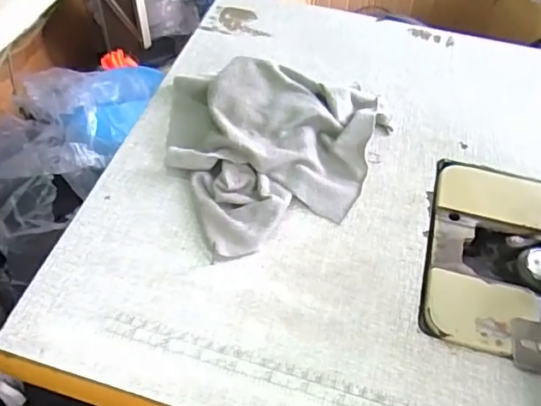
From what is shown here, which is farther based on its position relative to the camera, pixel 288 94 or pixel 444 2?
pixel 444 2

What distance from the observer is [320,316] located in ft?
1.264

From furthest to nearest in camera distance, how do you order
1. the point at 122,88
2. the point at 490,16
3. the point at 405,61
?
the point at 490,16, the point at 122,88, the point at 405,61

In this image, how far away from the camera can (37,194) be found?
0.745 m

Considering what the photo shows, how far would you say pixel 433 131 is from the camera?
1.663 ft

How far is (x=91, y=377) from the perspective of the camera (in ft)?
1.146

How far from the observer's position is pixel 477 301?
390mm

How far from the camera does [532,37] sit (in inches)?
40.63

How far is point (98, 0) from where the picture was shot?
1.197m

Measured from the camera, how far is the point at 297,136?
47.2cm

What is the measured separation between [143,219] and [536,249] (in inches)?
12.87

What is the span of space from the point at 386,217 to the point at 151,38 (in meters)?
1.050

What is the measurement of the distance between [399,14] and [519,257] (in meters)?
0.895

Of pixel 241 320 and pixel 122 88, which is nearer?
pixel 241 320

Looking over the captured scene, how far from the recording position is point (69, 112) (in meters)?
0.907

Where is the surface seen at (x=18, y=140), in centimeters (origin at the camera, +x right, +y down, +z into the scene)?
(-38.6, -9.5, 79.9)

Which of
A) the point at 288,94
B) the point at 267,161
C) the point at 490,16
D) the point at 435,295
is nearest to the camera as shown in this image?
the point at 435,295

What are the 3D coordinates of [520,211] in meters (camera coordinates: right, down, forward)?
(0.217, 0.008, 0.452)

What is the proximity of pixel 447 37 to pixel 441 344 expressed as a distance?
0.381 meters

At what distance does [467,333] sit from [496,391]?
0.138 ft

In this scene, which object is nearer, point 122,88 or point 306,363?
point 306,363

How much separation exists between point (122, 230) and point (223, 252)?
8.6 cm

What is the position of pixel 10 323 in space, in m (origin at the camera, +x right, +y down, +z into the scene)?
(-0.183, 0.085, 0.369)
